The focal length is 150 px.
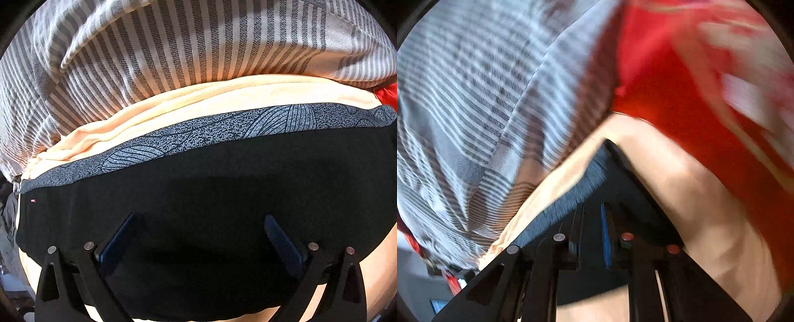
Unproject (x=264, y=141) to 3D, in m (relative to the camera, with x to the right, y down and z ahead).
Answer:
(0.064, -0.027, 0.142)

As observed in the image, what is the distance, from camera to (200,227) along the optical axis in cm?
12.4

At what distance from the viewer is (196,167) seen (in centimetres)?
14.8

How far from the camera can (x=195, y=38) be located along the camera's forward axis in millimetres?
122

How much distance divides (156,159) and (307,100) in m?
0.191

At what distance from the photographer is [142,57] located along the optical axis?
0.448ft

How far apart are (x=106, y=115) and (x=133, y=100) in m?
0.055

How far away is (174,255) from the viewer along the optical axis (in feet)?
0.382

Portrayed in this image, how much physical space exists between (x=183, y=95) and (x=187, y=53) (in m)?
0.055

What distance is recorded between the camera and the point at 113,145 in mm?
182

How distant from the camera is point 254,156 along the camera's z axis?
13.9 centimetres

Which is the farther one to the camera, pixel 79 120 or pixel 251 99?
pixel 79 120

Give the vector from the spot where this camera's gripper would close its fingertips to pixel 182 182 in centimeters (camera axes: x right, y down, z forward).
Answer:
(-1.6, -2.2, 1.5)

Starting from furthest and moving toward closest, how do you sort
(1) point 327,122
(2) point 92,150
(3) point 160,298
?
(2) point 92,150
(1) point 327,122
(3) point 160,298

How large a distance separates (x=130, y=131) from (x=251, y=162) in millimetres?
149

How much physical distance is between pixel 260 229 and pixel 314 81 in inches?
7.63

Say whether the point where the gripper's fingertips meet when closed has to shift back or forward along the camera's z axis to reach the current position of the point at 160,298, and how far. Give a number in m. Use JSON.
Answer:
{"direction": "back", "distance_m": 0.039}

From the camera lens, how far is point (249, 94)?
0.149 metres

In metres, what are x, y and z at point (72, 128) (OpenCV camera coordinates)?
(-0.226, -0.071, 0.194)

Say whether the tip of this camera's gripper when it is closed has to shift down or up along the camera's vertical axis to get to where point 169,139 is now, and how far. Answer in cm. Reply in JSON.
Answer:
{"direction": "up", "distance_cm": 6.6}

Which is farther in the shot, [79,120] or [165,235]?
[79,120]

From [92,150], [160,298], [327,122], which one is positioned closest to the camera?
[160,298]

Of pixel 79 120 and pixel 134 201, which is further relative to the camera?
pixel 79 120

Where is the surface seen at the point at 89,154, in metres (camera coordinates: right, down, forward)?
(-0.170, -0.023, 0.193)

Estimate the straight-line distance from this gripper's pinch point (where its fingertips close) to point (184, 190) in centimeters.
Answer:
2.3

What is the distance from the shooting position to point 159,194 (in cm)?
14.5
